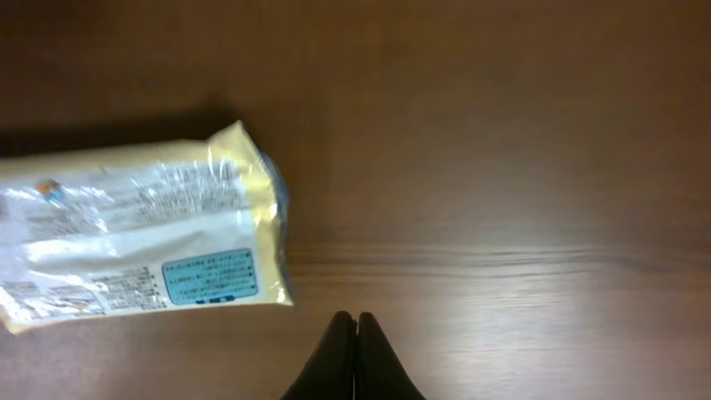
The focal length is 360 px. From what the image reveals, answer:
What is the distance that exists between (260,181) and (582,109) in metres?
0.23

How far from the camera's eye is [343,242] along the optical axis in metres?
0.28

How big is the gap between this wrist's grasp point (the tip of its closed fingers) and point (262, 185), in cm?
16.1

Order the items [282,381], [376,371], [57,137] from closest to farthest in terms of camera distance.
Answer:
[376,371] < [57,137] < [282,381]

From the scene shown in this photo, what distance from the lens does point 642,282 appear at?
11.66 inches

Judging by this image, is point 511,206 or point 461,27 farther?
point 511,206

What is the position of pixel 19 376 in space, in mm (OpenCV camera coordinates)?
(-278, 148, 299)

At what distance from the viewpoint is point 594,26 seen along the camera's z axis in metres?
0.24

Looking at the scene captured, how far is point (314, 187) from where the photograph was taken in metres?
0.27

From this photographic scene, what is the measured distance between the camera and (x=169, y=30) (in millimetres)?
234

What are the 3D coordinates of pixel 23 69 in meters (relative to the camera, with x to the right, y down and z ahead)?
(-0.217, -0.086, 0.237)

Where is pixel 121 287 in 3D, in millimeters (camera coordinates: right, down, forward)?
(-157, 60, 244)

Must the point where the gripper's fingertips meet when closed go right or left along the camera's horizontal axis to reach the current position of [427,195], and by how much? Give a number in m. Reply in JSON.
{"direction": "right", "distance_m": 0.056}

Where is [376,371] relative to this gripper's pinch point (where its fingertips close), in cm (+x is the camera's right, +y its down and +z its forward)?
(0.4, -0.5, -3.2)

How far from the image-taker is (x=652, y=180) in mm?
273

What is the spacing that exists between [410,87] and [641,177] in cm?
19.2

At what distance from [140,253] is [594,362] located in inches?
14.98

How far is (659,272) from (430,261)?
0.630 feet

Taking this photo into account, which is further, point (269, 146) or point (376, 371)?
point (269, 146)

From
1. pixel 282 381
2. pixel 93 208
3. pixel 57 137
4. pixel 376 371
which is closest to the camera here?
pixel 376 371

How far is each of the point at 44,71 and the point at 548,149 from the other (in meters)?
0.35

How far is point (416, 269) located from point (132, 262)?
203 millimetres

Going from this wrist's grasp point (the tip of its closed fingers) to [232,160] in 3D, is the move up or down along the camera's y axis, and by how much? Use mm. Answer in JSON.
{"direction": "up", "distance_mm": 59}

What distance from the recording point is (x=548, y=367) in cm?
31.6

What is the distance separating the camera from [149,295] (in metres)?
0.25

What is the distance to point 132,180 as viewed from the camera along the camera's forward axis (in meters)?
0.22
